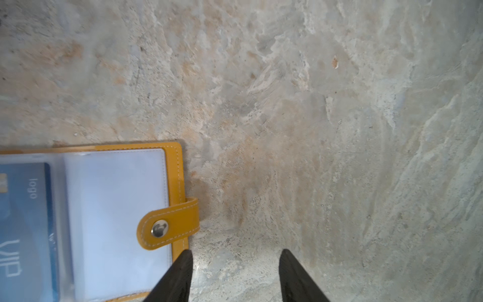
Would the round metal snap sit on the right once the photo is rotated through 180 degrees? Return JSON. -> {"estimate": "yes"}
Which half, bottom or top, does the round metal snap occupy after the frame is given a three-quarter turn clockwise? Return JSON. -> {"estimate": "bottom"}
